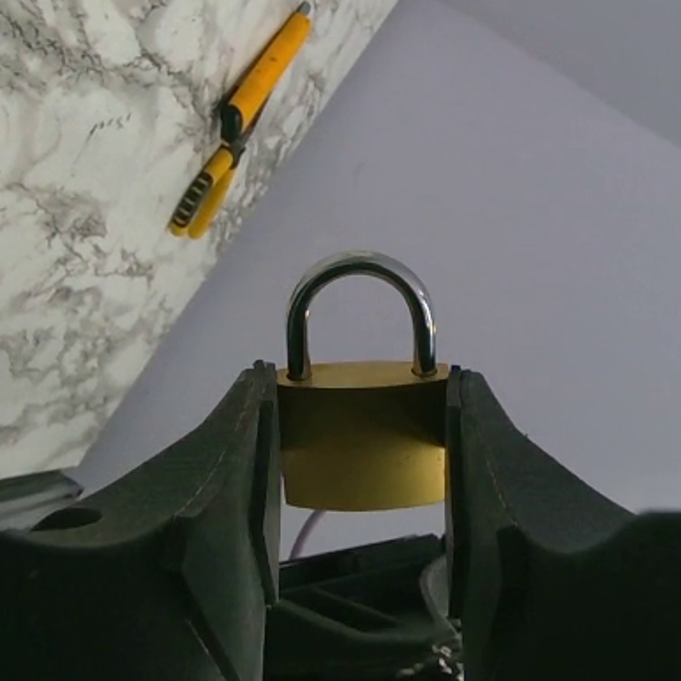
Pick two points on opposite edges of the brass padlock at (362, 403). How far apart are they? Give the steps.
Actual size: about 5.3 cm
Edge pixels: (362, 253), (362, 510)
Apparent size = 510 - 253 = 257 px
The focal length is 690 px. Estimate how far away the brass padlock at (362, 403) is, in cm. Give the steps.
Depth = focal length * actual size / apparent size = 690 * 5.3 / 257 = 14.2 cm
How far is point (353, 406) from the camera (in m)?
0.14
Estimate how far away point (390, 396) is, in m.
0.14
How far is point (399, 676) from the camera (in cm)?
18.0
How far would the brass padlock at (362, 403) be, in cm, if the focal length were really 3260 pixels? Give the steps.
Depth = focal length * actual size / apparent size = 3260 * 5.3 / 257 = 67.2 cm
